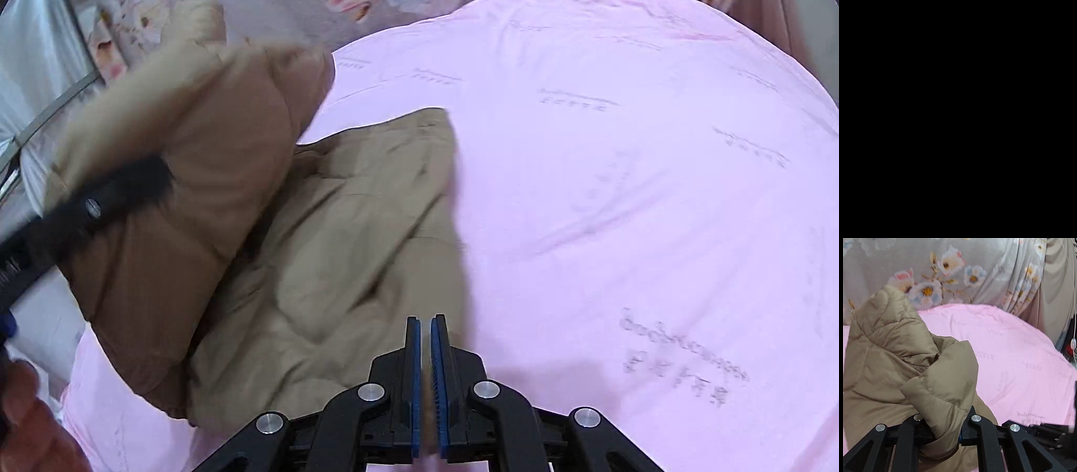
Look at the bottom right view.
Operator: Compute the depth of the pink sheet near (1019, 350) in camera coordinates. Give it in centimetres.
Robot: roughly 56.3cm
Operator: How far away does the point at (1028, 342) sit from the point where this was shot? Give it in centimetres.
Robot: roughly 64.6cm
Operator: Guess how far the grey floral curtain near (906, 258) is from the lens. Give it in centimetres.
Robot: roughly 46.3cm
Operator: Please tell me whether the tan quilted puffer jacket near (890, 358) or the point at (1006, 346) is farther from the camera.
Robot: the point at (1006, 346)
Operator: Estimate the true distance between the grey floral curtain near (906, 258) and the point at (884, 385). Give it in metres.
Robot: roughly 0.656m
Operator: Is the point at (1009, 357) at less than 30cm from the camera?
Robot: no
